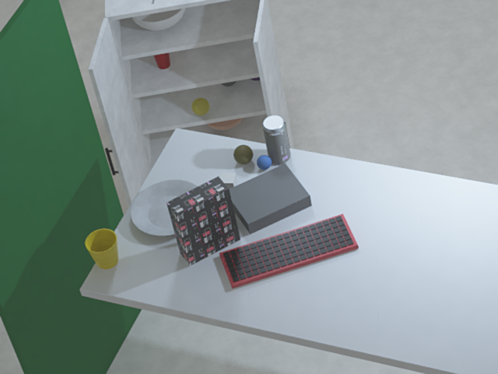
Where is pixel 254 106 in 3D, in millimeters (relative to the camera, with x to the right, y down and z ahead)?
(20, -282, 5362)

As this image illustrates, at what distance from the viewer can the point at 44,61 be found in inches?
171.60

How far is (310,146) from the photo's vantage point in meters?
5.704

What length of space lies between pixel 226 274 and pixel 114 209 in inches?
35.96

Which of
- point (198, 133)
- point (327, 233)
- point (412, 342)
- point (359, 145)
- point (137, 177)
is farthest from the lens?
point (359, 145)

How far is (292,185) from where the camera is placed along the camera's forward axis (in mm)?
4263

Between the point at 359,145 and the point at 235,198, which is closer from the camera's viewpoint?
the point at 235,198

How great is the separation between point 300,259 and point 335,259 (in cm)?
9.4

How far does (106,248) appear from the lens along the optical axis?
423.4 cm

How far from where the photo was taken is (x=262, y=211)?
420.9 cm

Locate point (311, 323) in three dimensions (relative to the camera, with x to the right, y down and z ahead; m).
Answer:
(0.162, 0.353, 3.961)

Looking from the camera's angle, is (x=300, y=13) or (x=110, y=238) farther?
(x=300, y=13)

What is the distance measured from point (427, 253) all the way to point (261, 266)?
44.3cm

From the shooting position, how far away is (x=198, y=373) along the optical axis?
503.3cm

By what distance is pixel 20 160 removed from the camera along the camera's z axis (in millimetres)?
4331

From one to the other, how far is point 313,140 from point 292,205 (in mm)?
1525

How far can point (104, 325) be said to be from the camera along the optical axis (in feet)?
16.459
